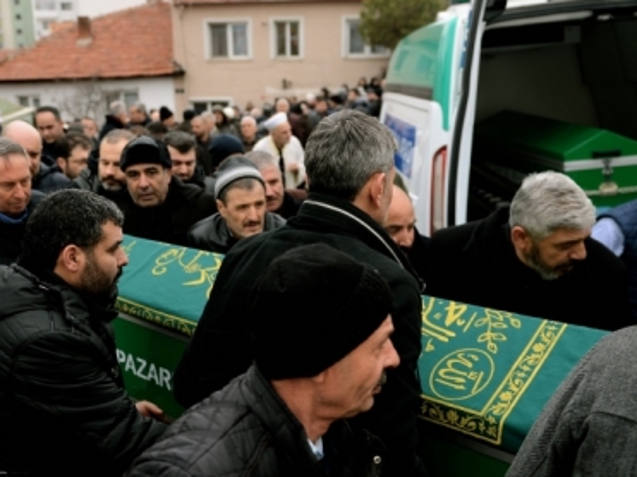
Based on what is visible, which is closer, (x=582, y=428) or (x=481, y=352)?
(x=582, y=428)

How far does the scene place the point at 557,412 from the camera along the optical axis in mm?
1359

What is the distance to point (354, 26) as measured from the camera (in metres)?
26.4

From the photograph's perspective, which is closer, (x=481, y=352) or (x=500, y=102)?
(x=481, y=352)

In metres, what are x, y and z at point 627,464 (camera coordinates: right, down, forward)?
(0.57, 0.42, 1.24)

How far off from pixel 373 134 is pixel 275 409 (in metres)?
1.02

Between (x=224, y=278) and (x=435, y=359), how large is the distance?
0.69m

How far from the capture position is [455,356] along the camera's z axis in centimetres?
199

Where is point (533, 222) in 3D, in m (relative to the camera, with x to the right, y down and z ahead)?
(0.89, -0.07, 2.74)

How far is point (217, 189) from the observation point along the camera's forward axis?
348 centimetres

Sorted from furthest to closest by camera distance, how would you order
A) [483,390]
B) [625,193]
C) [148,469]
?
[625,193], [483,390], [148,469]

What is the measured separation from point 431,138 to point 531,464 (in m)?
2.65

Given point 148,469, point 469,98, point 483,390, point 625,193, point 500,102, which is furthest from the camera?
point 500,102

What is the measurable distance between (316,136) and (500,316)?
84cm

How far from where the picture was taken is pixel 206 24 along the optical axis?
26.2 metres

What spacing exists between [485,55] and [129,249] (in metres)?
4.53

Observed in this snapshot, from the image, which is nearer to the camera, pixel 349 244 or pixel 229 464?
pixel 229 464

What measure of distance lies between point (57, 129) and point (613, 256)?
6100mm

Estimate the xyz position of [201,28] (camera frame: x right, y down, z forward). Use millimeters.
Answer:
(-4801, -8629, 26230)

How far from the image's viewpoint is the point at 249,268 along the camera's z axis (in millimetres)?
1884

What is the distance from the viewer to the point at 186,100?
27.1 m

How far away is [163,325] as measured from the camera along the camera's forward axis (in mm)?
2558

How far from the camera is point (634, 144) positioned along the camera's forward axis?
4.84 metres
